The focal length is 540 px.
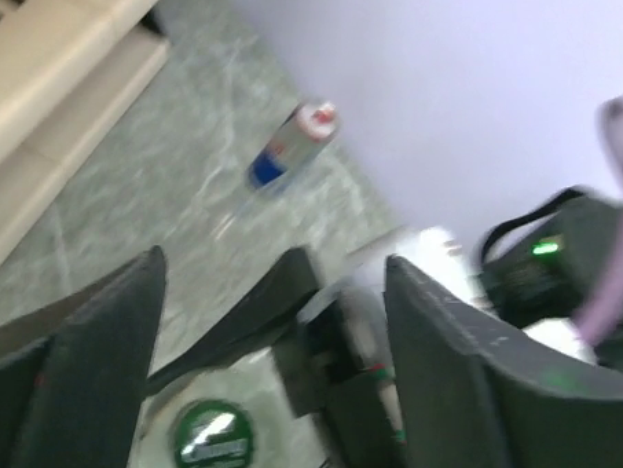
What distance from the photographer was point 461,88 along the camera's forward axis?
0.660 metres

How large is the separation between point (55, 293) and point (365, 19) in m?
0.504

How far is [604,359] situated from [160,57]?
0.573 m

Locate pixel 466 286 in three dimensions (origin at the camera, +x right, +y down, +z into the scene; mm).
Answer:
(46, 16, 162)

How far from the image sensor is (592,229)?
0.712 feet

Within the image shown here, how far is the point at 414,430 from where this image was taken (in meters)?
0.118

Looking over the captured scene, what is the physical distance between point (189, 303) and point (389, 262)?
428 mm

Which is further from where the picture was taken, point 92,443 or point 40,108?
point 40,108

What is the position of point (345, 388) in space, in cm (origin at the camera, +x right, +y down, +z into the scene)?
(1.4, 6.3, 22.6)

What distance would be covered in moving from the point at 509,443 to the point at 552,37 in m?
0.605

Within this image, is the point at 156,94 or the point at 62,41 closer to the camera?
the point at 62,41

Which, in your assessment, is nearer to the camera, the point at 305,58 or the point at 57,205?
the point at 57,205

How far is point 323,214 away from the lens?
695mm

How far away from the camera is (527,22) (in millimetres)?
581

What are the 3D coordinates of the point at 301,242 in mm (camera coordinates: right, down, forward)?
(-12, 10, 656)

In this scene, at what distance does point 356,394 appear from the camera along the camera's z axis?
219mm

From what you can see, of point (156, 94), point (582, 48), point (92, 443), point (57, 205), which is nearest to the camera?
point (92, 443)

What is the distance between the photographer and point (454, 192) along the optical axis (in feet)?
2.397

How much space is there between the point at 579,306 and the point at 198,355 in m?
0.158

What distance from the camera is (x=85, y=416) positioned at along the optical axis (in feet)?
0.325

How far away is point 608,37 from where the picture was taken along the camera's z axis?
54.0cm

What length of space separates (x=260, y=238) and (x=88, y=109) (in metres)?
0.234

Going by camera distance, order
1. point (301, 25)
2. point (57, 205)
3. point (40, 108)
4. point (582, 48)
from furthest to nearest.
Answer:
point (301, 25)
point (582, 48)
point (57, 205)
point (40, 108)
